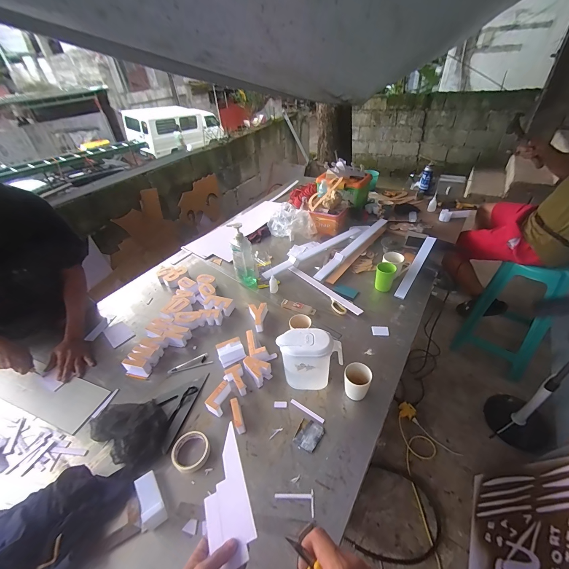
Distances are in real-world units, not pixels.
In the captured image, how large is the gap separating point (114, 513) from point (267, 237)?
50.58 inches

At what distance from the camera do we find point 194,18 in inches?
38.98

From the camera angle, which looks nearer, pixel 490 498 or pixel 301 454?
pixel 301 454

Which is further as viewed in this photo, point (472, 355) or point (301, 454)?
point (472, 355)

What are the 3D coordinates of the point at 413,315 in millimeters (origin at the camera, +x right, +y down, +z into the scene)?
(468, 111, 1010)

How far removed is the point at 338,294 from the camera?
3.774 feet

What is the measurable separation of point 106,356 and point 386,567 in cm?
133.4

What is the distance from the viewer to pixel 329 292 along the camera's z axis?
1163 mm

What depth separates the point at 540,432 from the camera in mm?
1398

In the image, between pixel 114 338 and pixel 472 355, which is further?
pixel 472 355

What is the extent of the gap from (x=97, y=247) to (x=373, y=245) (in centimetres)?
177.7

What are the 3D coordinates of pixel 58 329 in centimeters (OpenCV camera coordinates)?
(-104.8, 20.8, 128.7)

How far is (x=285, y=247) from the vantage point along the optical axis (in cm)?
156.4

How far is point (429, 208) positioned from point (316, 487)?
155.1 centimetres

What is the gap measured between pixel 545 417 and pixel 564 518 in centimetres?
72.5

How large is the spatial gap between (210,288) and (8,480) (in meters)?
0.791

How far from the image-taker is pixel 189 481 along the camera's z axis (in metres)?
0.679

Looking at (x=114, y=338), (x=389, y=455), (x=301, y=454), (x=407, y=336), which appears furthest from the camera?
(x=389, y=455)

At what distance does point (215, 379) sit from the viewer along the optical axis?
900 millimetres

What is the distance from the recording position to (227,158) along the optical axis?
2.538 m

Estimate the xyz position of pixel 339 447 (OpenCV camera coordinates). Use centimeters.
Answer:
(14.2, 41.8, 71.0)

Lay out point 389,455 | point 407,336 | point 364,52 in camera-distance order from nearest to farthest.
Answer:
point 407,336, point 389,455, point 364,52

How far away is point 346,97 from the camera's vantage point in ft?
6.917
